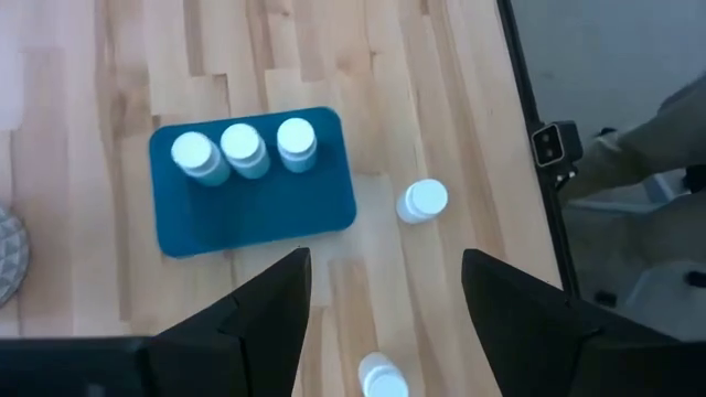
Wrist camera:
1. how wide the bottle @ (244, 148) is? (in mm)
38 mm
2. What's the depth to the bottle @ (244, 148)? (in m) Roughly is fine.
0.34 m
